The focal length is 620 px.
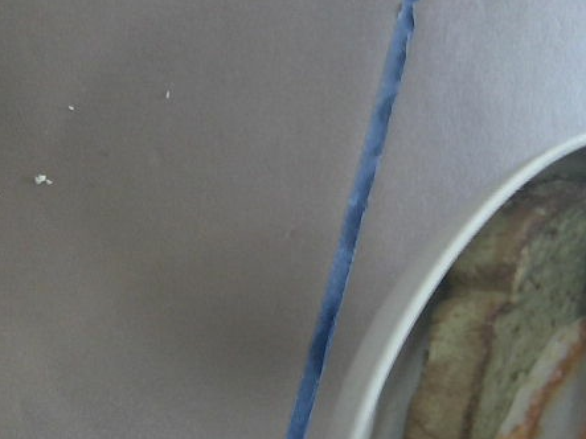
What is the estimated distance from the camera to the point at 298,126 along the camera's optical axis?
23.6 centimetres

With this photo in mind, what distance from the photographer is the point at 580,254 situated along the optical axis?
16.9cm

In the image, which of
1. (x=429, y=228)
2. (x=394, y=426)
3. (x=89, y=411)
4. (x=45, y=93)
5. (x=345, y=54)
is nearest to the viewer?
(x=394, y=426)

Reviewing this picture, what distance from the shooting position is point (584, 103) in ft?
1.04

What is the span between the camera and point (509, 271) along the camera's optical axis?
0.512ft

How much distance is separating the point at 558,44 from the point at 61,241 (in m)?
0.25

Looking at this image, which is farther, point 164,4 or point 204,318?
point 204,318

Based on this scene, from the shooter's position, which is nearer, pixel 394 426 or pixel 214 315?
pixel 394 426

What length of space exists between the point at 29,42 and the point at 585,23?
259 millimetres

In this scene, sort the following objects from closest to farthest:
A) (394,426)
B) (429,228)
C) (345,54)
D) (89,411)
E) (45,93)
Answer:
1. (394,426)
2. (45,93)
3. (89,411)
4. (345,54)
5. (429,228)

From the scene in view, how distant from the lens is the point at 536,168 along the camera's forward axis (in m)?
0.16

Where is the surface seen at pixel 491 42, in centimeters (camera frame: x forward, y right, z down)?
(27.9, 8.9, -7.9)

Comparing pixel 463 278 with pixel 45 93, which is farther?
pixel 45 93

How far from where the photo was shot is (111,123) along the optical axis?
0.657 ft

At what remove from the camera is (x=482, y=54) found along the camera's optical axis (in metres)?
0.28

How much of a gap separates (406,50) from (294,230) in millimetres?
88

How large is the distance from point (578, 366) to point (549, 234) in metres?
0.04

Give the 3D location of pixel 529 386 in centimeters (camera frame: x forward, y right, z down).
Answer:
(16.7, 6.3, 4.5)

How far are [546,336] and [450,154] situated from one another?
12.6 centimetres

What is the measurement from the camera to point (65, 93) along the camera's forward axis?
191mm

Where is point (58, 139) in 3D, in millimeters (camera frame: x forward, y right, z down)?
(192, -74, -25)

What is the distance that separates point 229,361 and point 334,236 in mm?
65

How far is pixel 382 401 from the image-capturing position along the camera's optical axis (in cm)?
15.3
